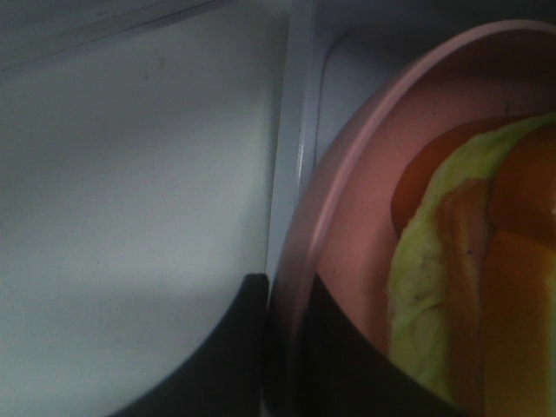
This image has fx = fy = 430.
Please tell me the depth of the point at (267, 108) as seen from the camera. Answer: Approximately 0.249 m.
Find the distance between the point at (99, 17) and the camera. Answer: Somewhere near 0.215 m.
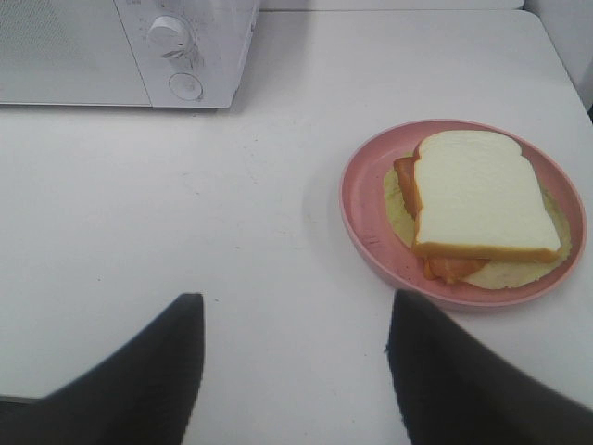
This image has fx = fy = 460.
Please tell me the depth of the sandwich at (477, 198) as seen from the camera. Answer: Approximately 0.380 m.
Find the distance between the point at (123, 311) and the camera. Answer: Somewhere near 0.388 m.
